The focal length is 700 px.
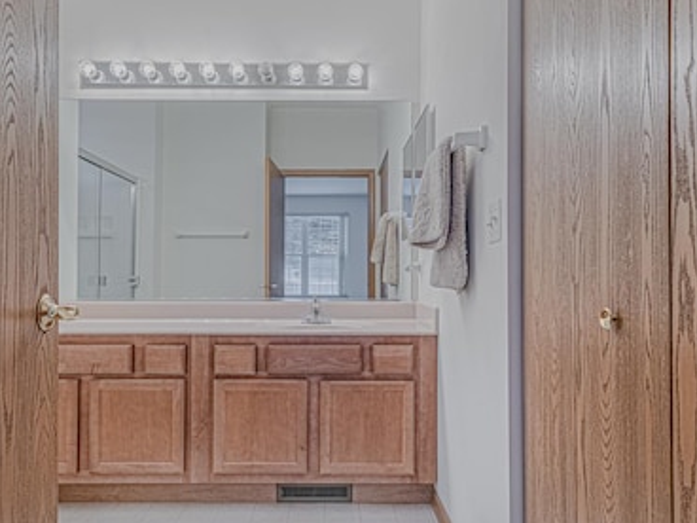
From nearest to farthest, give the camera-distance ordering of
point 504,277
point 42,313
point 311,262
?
1. point 42,313
2. point 504,277
3. point 311,262

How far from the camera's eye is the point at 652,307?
1.00m

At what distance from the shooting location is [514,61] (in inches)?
67.1

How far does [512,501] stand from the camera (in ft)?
5.35

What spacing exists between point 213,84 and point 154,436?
1.73 metres

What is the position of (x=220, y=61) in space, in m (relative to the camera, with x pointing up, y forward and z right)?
(0.99, 3.50, -0.64)

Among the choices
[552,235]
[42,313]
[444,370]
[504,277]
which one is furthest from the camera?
[444,370]

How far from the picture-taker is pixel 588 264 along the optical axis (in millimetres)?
1241

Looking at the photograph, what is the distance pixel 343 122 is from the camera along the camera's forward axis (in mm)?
3530

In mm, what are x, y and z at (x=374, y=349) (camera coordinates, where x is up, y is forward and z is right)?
(-376, 2960, 108)

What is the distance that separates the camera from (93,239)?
134 inches

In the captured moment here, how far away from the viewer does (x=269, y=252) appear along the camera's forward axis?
11.3 ft

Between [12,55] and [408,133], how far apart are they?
257 centimetres

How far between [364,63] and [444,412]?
1795mm

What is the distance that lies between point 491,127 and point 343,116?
68.3 inches

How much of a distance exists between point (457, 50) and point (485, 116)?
0.58 meters

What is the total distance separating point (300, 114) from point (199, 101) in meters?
0.50

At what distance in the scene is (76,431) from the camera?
9.43 ft

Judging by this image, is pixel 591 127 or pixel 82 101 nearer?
pixel 591 127

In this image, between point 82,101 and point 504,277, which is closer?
point 504,277

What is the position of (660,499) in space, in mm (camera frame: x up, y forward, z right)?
(-329, 962, 430)

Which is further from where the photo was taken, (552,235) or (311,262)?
(311,262)

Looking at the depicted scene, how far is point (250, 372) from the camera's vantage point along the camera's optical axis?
293cm
